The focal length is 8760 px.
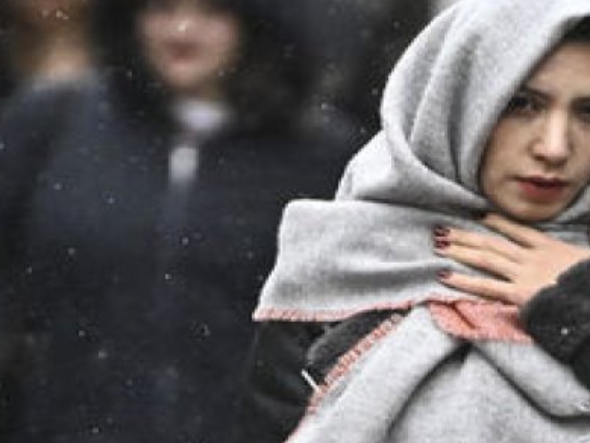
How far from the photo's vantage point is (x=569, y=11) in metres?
9.61

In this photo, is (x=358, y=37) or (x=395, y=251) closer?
(x=395, y=251)

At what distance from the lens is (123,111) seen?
15180mm

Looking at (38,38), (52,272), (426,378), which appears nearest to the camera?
(426,378)

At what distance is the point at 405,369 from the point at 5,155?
5.62 metres

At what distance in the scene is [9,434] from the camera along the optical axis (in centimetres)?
1535

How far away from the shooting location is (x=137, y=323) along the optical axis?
14.9 metres

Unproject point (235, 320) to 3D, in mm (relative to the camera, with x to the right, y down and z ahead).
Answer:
(-101, 169, 14894)

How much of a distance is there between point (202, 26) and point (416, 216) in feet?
17.9

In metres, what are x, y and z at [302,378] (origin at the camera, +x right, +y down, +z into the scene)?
(0.01, 0.18, 9.84)

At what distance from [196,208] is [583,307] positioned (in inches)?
213

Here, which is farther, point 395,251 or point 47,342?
point 47,342

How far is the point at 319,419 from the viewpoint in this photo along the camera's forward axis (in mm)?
9656

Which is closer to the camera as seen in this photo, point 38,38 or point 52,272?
point 52,272

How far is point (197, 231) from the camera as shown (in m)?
14.9

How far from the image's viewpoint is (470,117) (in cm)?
966

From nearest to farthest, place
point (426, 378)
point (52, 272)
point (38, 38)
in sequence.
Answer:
point (426, 378), point (52, 272), point (38, 38)

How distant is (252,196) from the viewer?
1496cm

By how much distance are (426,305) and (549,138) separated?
23cm

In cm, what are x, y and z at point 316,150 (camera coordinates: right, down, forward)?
(4, -12, 1512)

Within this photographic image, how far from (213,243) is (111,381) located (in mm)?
298

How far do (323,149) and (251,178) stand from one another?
199mm

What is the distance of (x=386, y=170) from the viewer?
32.2 feet
